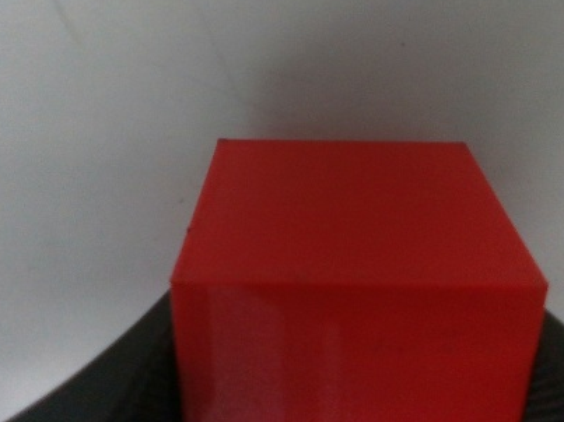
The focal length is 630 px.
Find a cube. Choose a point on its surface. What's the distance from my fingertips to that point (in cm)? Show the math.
Where the fingertips would meet: pixel (336, 345), depth ≈ 11.9 cm
Cube: pixel (356, 285), depth ≈ 8.2 cm
Ahead = object depth - fingertip depth = 8.2 - 11.9 = -3.7 cm
Right of the fingertips ≈ 0.0 cm
Down from the fingertips ≈ -1.8 cm
Total distance = sqrt(ahead^2 + right^2 + down^2) = sqrt((-3.7)^2 + 0.0^2 + (-1.8)^2) = 4.1 cm
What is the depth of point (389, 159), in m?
0.116
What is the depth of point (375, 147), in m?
0.123
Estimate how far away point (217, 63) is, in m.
0.125
